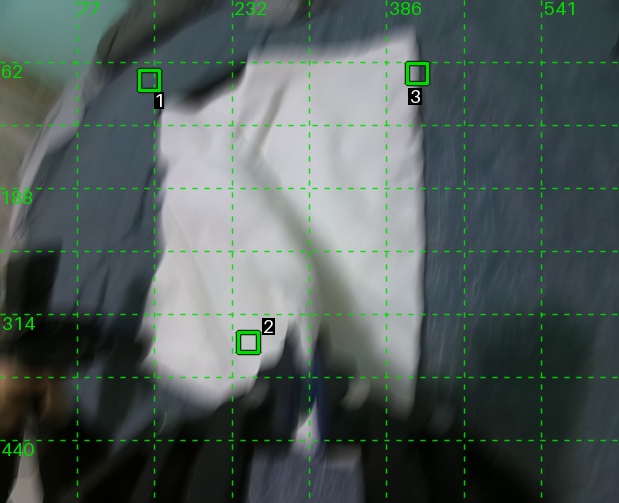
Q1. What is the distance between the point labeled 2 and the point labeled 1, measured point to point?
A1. approximately 0.738 m

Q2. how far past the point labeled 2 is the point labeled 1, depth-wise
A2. approximately 0.358 m

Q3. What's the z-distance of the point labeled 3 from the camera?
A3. approximately 0.216 m

